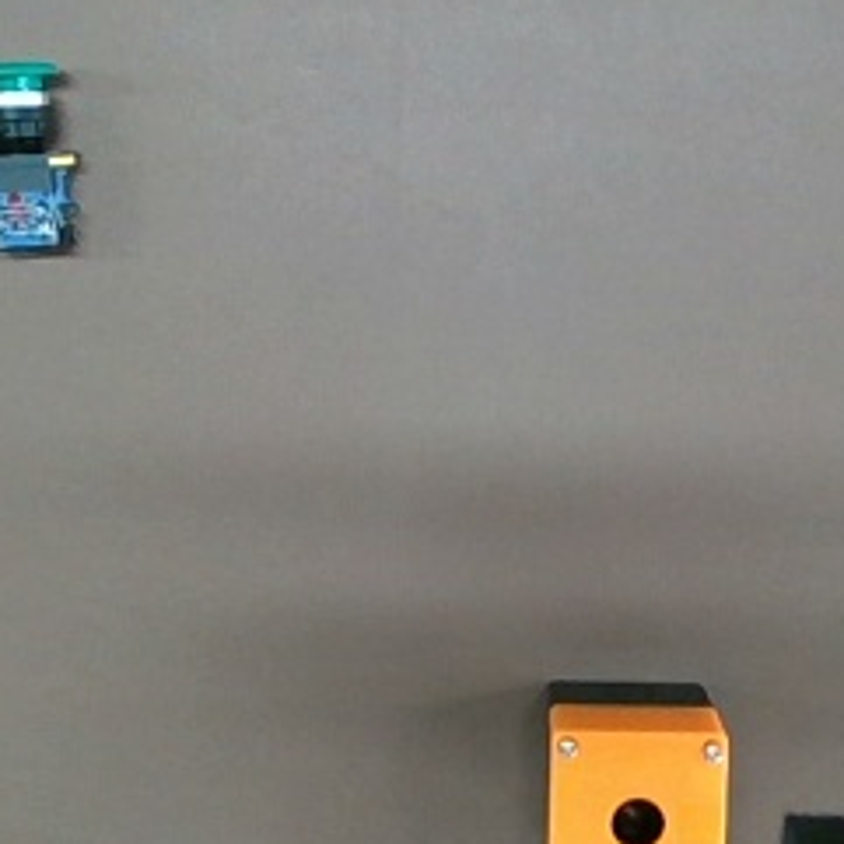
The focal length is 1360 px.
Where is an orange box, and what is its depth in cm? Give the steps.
Pixel: (635, 751)
Opposite edges: (551, 800), (726, 800)
Apparent span = 726 - 551 = 175 px
Real span ~ 7.1 cm
Depth = focal length * real span / apparent span = 1360 * 7.1 / 175 = 55.2 cm
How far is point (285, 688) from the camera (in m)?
0.615
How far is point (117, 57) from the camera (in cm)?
58.7
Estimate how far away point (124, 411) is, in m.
0.603
